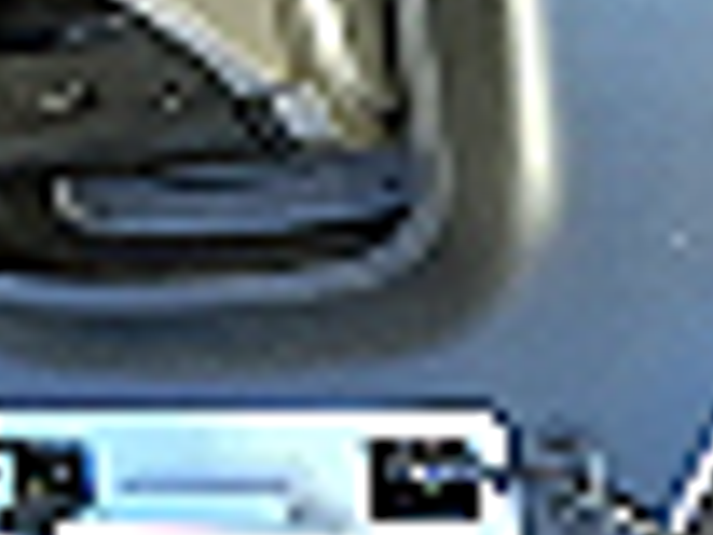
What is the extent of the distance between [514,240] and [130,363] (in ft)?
0.54

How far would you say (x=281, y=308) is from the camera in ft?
1.49

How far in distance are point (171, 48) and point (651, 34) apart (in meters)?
0.17

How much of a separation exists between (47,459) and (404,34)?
0.24 metres

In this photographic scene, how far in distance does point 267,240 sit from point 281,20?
13.2 cm

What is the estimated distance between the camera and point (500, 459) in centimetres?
43.6

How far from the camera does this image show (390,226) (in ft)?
1.43

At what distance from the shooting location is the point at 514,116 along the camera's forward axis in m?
0.42

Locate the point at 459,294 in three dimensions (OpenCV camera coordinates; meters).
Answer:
(0.036, 0.009, 0.432)

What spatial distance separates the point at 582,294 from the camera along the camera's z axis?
42.2 cm

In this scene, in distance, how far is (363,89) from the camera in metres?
0.39

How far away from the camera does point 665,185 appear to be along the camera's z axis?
406 millimetres

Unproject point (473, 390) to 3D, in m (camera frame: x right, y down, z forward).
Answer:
(0.041, 0.043, 0.437)

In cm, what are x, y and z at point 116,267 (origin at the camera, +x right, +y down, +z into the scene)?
(-9.4, 0.0, 46.8)

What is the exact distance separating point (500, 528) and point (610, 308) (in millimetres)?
88

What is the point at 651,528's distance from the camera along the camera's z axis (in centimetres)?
42.1

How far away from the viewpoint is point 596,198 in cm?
41.7

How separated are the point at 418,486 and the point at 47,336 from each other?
0.539 ft
